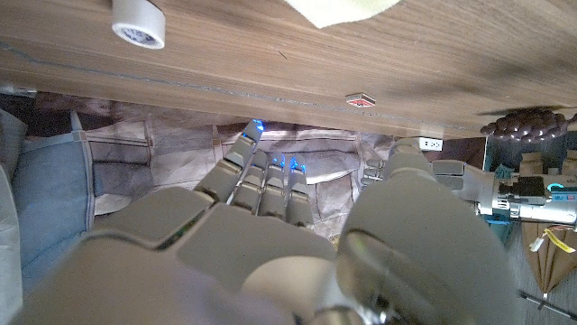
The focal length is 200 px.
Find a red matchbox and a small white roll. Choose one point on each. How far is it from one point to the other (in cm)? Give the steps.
Red matchbox: at (361, 99), depth: about 38.5 cm
Small white roll: at (140, 18), depth: about 18.1 cm
Offset in the image plane: about 27.0 cm
Depth offset = 38.5 - 18.1 = 20.4 cm
Total distance = sqrt(offset in the image plane^2 + depth offset^2) = sqrt(27.0^2 + 20.4^2) = 33.8 cm
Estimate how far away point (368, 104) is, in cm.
40.8
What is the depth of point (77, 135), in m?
0.54
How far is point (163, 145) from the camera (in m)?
0.59
